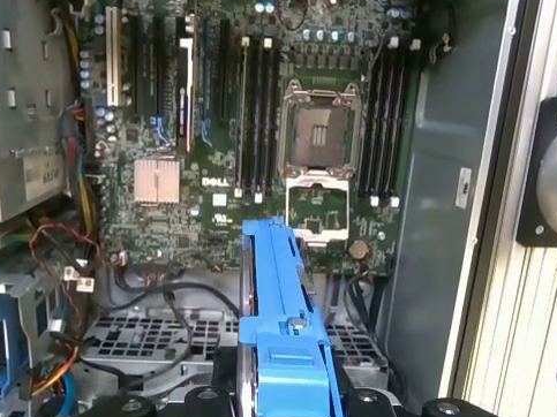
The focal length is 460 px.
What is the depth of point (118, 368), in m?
0.431
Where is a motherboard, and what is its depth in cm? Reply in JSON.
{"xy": [248, 91], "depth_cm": 44.2}
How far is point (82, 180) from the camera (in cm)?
39.4
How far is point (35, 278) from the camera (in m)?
0.380
